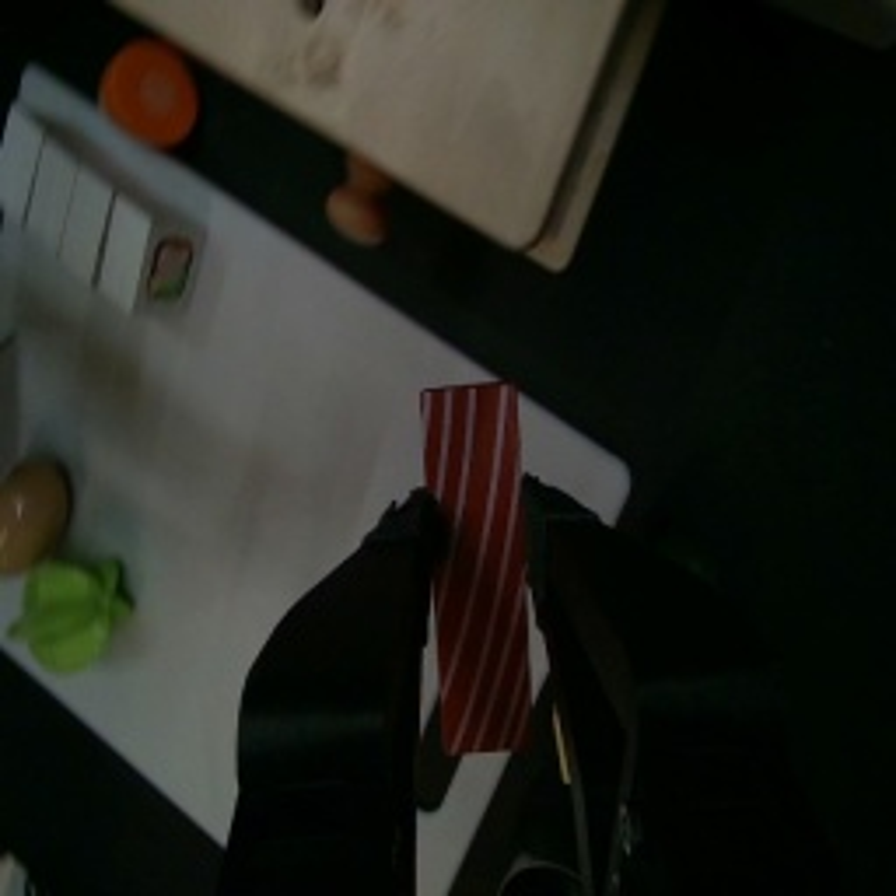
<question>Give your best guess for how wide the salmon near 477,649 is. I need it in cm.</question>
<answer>~1.9 cm</answer>
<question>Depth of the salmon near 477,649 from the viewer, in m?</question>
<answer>~0.133 m</answer>
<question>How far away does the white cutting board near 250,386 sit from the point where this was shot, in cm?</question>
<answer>~27.2 cm</answer>
